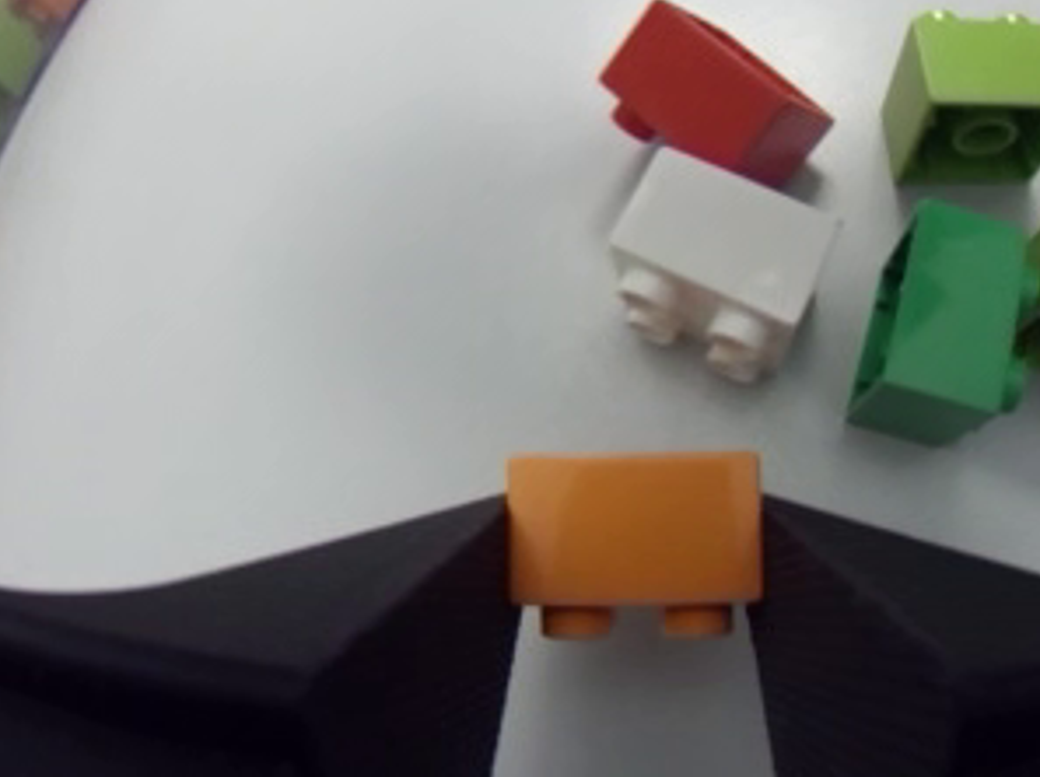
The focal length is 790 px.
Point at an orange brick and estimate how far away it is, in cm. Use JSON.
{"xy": [635, 509], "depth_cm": 9.4}
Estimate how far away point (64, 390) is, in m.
0.156
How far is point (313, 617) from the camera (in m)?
0.049
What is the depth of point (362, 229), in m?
0.162
